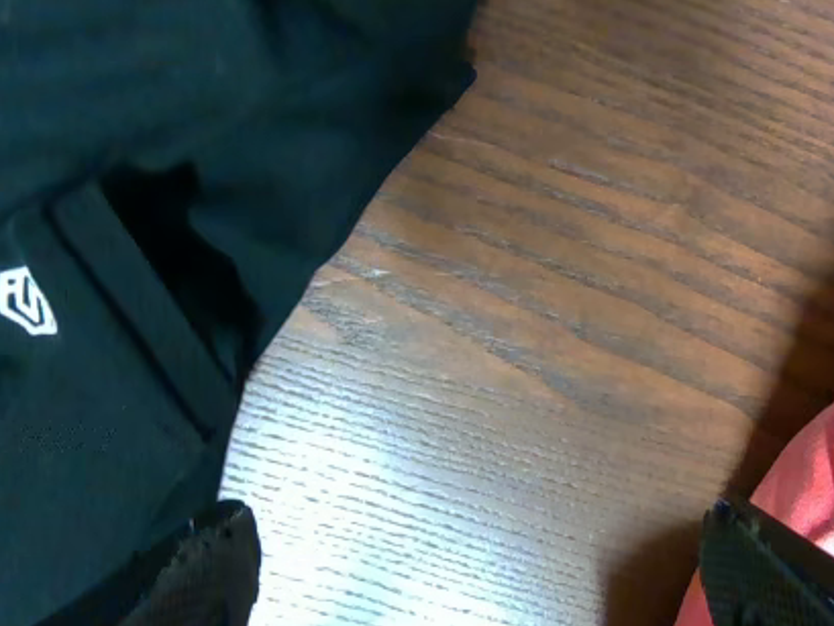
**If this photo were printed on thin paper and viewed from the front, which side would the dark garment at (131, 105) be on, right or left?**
left

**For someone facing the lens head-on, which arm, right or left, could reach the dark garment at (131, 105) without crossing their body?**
right

